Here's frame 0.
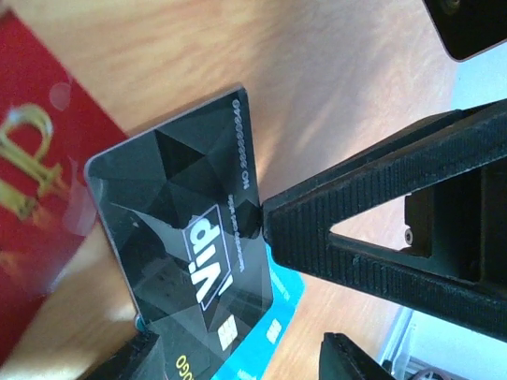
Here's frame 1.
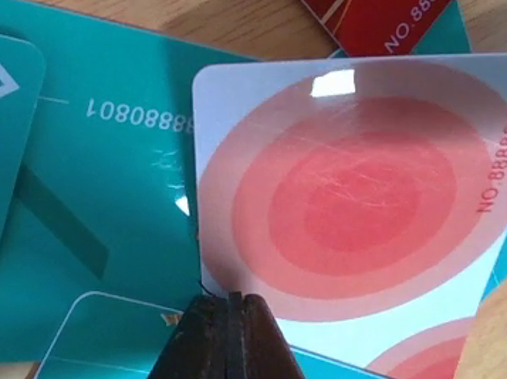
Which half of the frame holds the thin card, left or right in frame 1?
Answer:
right
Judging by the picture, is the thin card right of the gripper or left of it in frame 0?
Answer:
left
